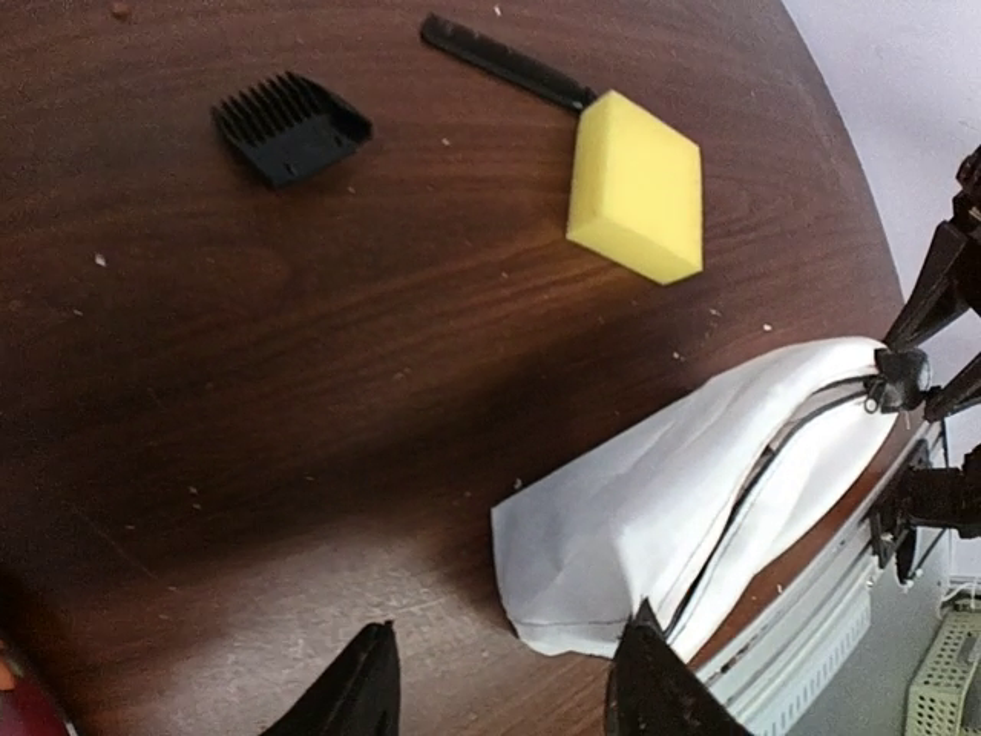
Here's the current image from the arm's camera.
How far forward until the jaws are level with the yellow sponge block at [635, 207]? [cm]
Around 18.7 cm.
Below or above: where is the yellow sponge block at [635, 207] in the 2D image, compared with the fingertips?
Above.
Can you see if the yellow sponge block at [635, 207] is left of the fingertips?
Nope.
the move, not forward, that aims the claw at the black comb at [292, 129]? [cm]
Left: 9.0 cm, then up: 10.6 cm.
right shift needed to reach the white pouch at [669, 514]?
Yep.
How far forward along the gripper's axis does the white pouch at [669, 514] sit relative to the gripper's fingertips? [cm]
Around 5.1 cm.
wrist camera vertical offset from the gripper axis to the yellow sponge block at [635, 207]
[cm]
Up: 6.7 cm.
